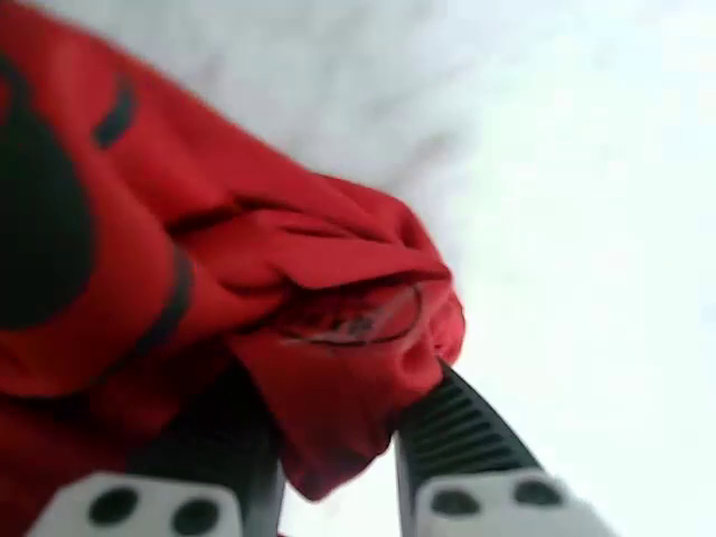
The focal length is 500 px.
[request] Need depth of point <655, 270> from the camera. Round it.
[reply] 0.13 m.
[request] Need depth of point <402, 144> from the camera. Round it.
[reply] 0.12 m.
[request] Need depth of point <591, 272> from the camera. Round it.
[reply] 0.13 m.
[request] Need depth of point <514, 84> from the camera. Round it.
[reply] 0.12 m.
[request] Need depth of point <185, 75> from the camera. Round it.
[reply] 0.12 m.
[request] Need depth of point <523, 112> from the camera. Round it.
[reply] 0.12 m.
